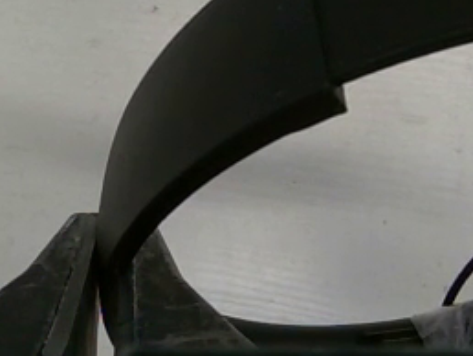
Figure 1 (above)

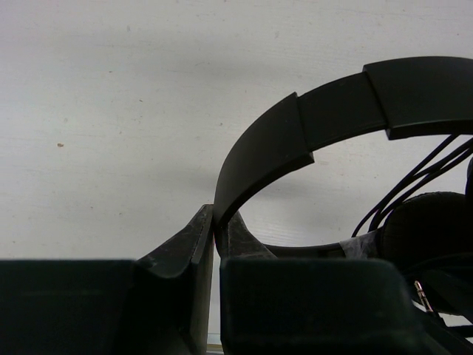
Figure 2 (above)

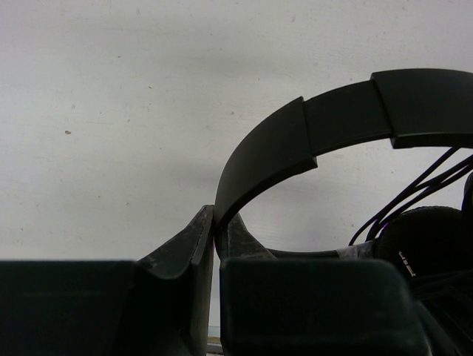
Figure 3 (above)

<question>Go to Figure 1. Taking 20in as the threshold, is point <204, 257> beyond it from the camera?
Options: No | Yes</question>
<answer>No</answer>
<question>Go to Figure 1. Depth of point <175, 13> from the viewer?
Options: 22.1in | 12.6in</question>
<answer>12.6in</answer>
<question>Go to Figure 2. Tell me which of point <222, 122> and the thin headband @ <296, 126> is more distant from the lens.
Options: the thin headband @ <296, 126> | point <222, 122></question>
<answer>point <222, 122></answer>
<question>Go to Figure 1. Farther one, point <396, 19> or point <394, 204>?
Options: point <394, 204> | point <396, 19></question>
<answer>point <394, 204></answer>
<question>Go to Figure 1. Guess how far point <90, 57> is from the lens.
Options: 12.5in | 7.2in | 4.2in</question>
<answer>12.5in</answer>
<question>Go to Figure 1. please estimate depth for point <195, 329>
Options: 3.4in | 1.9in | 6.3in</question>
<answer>3.4in</answer>
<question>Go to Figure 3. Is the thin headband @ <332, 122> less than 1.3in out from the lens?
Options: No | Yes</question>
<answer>No</answer>
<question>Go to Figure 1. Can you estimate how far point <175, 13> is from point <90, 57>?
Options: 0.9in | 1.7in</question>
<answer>1.7in</answer>
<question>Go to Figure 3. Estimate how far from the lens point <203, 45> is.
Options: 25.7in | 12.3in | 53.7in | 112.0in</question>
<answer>12.3in</answer>
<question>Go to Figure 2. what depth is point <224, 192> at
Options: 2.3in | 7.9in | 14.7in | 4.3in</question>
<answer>4.3in</answer>
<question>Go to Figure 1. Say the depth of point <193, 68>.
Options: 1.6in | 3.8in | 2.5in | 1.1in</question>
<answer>3.8in</answer>
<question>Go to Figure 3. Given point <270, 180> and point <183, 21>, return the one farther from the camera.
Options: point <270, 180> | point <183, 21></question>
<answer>point <183, 21></answer>
